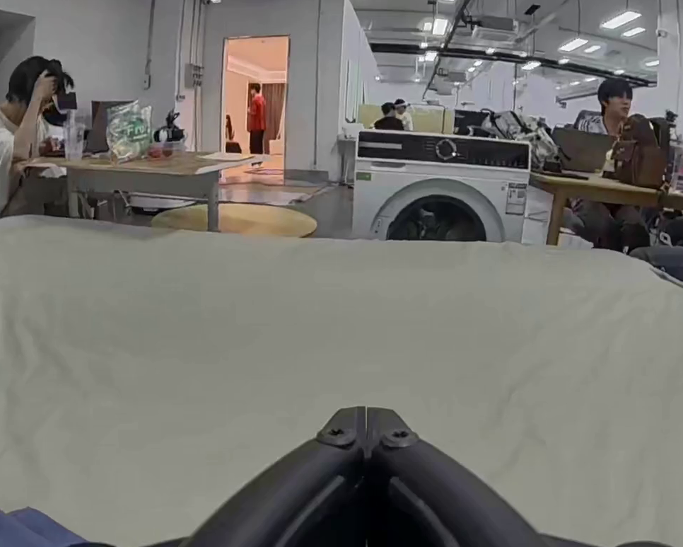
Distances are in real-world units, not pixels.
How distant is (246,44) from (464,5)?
13.388 ft

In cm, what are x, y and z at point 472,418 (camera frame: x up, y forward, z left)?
(-14.3, 36.4, -12.5)

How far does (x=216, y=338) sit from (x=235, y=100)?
6558 millimetres

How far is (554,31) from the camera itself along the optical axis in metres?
6.285

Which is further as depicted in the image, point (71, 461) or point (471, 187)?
point (471, 187)

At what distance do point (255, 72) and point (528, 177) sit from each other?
5.991 meters

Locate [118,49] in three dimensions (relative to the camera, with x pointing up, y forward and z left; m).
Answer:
(3.174, 4.703, 3.333)

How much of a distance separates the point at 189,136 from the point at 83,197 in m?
4.742

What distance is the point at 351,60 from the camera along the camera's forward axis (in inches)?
240.69

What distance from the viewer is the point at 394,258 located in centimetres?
86.4

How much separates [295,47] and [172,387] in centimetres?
630.4

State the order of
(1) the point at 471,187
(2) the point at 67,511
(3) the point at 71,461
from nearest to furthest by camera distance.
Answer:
(2) the point at 67,511 < (3) the point at 71,461 < (1) the point at 471,187

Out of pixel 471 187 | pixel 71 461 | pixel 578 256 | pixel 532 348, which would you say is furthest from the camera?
pixel 471 187

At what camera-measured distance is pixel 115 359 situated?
0.429 meters

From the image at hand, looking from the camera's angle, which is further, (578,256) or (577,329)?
(578,256)

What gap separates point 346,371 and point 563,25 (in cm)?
879.7

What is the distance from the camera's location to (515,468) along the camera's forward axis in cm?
29.7

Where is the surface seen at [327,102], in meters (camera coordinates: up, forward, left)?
(2.632, 5.836, 0.235)

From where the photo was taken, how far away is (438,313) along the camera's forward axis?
59.8 centimetres

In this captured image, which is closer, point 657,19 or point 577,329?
point 577,329

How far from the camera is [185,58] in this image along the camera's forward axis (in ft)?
17.482

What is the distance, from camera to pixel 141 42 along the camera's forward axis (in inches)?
198.05

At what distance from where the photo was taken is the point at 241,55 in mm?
5867
